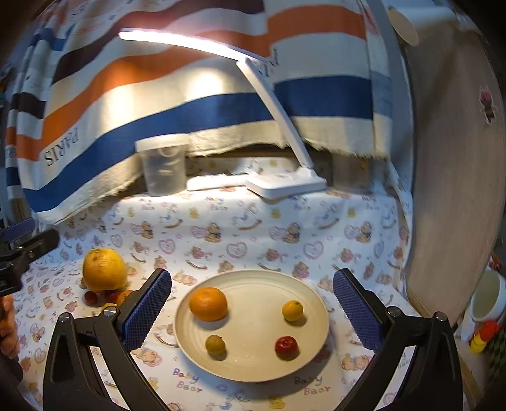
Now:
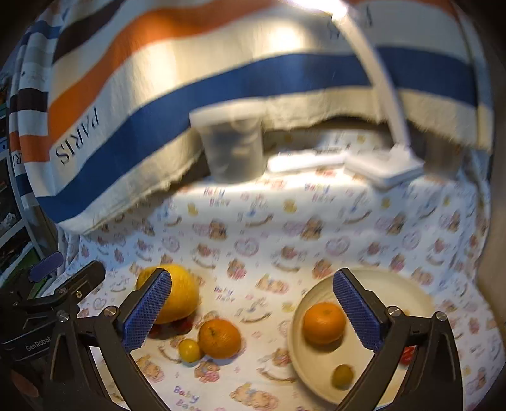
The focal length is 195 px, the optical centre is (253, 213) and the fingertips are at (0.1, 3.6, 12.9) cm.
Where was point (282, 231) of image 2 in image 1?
[191, 234]
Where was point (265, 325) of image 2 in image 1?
[169, 304]
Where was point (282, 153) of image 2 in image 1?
[201, 175]
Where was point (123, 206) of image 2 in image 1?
[85, 204]
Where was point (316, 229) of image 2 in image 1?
[215, 233]
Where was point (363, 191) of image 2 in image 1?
[252, 202]
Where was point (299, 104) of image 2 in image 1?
[213, 137]
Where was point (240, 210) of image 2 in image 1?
[161, 214]
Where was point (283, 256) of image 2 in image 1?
[193, 255]
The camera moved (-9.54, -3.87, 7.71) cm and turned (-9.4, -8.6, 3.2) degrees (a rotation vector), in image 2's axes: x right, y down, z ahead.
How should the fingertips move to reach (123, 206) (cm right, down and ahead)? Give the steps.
Match in image 1: (85, 204)
Lens distortion: too large to triangulate
Estimated depth ≈ 23.7 cm
Right of the camera ≈ -18.9 cm
Down from the camera ≈ -1.1 cm
From the fingertips = (right, down, depth) - fingertips = (-18.9, -1.1, 23.7) - (0.1, 3.6, 12.9) = (-19.0, -4.7, 10.8) cm
Would closing now pinch that exact spot? no
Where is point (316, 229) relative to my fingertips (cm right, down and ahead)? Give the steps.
Match in image 1: (215, 233)
Lens distortion: small
Without the rotation = (215, 233) rotated by (9.4, 8.6, -3.2) degrees = (245, 202)
Shift in x = 245 - 316 = -71 px
Pixels from centre = 245 - 253 = -8 px
Depth = (focal length · move right - pixels from centre · move ahead) / shift = (195 · (-9.54) - (-8) · 7.71) / (-71) = (-1860.3 - (-61.68)) / (-71) = -1798.62 / (-71) = 25.3 cm
Right of the camera ≈ 8.6 cm
Down from the camera ≈ 2.2 cm
From the fingertips = (right, down, depth) - fingertips = (8.6, 2.2, 25.3) - (0.1, 3.6, 12.9) = (8.5, -1.4, 12.4) cm
Would closing now pinch that exact spot? no
